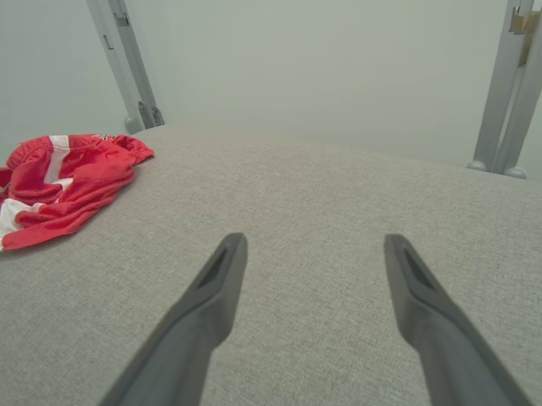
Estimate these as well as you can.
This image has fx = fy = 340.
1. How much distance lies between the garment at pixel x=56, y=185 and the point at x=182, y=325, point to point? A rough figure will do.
Approx. 369 millimetres.
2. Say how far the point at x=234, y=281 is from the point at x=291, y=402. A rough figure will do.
Approx. 133 millimetres.
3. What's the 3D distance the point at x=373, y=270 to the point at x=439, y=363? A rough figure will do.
Approx. 191 millimetres.
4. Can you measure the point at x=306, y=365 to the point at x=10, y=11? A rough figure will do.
Approx. 971 millimetres.
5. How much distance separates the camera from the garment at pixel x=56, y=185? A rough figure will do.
Approx. 378 millimetres.
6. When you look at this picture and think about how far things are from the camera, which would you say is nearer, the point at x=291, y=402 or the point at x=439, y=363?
The point at x=439, y=363.
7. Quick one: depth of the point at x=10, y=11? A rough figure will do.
Approx. 780 millimetres.
